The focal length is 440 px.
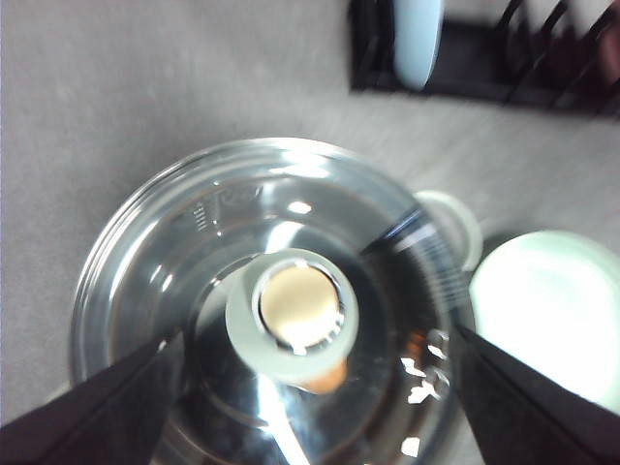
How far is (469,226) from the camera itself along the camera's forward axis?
354mm

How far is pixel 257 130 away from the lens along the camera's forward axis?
468 millimetres

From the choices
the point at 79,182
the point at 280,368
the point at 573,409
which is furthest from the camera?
the point at 79,182

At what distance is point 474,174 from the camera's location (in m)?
0.499

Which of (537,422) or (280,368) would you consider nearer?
(537,422)

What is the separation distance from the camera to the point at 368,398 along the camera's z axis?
355mm

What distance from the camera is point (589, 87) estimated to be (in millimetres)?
549

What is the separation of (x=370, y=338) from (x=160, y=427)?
277mm

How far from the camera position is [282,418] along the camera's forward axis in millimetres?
349

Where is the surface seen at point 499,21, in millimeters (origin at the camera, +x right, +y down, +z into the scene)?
(219, -261, 549)

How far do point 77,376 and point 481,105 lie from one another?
496mm

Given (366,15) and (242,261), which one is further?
(366,15)

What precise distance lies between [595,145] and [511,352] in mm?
292

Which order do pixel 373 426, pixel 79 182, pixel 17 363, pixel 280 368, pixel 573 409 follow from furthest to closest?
pixel 79 182
pixel 17 363
pixel 373 426
pixel 280 368
pixel 573 409

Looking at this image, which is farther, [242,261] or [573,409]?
[242,261]

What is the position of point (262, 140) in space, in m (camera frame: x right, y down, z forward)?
(-0.041, -0.062, 0.299)

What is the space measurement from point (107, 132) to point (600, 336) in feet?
1.777

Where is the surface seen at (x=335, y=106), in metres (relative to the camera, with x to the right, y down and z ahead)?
(0.015, -0.142, 0.496)

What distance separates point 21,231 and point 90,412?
0.387 m

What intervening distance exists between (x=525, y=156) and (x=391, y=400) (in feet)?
1.119

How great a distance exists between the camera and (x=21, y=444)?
0.071 metres

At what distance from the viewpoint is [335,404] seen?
0.360 metres

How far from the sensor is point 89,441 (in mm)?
80
